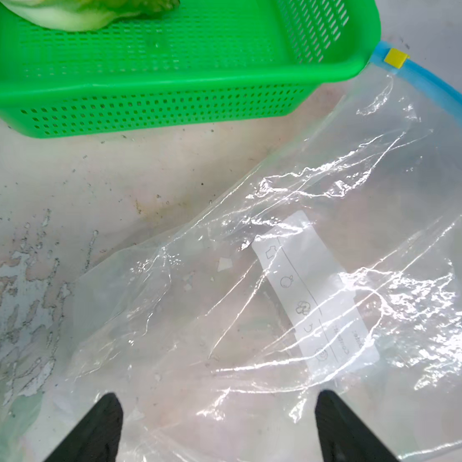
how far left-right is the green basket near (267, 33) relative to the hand right by 60 millimetres
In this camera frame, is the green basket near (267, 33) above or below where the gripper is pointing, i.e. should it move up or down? up
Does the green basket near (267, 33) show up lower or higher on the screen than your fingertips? higher
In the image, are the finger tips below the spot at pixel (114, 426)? no
